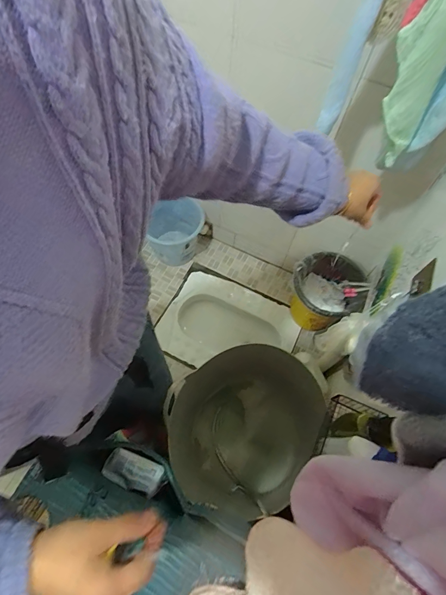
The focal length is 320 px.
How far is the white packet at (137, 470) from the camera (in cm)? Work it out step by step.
Edges: (106, 460), (162, 485)
Real size ≈ 12.0 cm
Size in the image = √((162 - 106)² + (485 - 460)²) = 61 px
Depth = focal length × real size / size in the image = 320 × 12.0 / 61 = 63.0 cm
